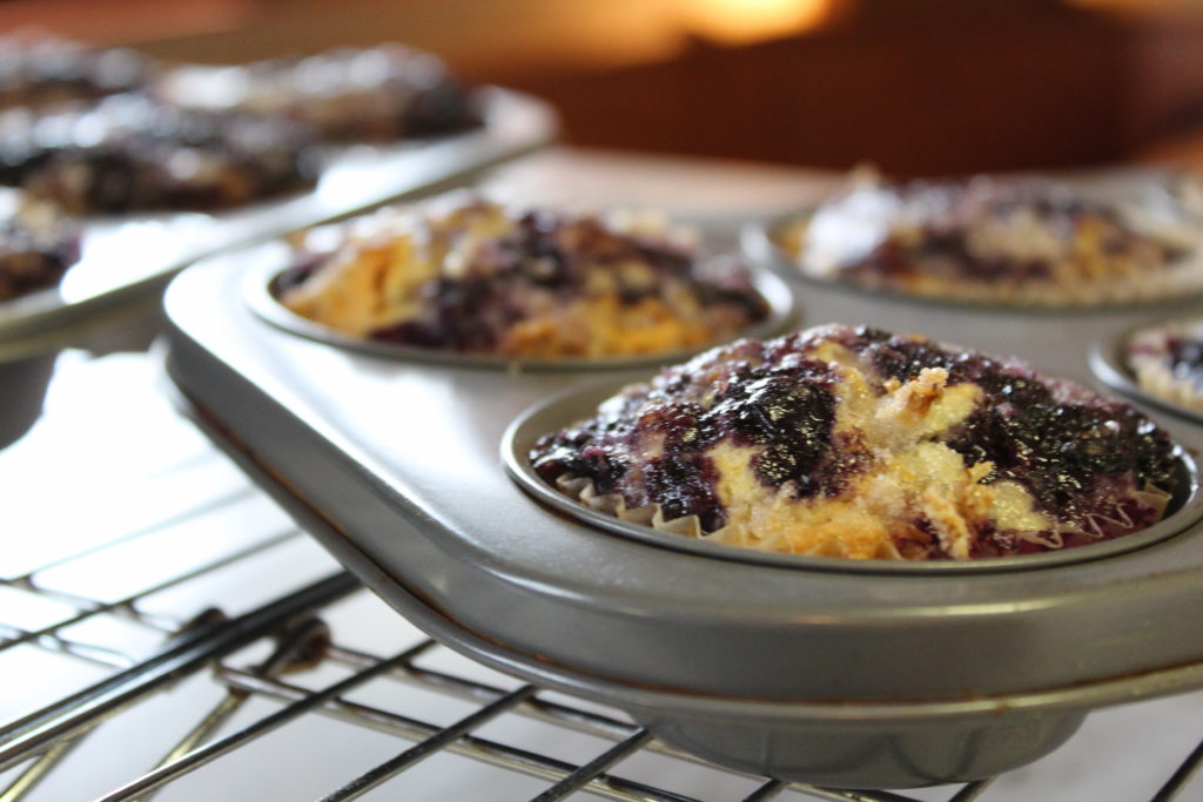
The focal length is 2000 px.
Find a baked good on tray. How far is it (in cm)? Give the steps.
Location: (867, 450)
Edges: (540, 440), (1175, 464)
Size in pixels = √((1175 - 540)² + (464 - 440)²) = 635 px
Actual size ≈ 6.6 cm
Distance from the camera = focal length × actual size / size in pixels = 2000 × 6.6 / 635 = 20.8 cm
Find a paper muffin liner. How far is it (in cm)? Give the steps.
Location: (831, 547)
Edges: (556, 485), (1162, 518)
Size in pixels = √((1162 - 556)² + (518 - 485)²) = 607 px
Actual size ≈ 6.1 cm
Distance from the camera = focal length × actual size / size in pixels = 2000 × 6.1 / 607 = 20.1 cm
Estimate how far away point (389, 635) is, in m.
0.267
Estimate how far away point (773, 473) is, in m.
0.201
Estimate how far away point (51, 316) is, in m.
0.283
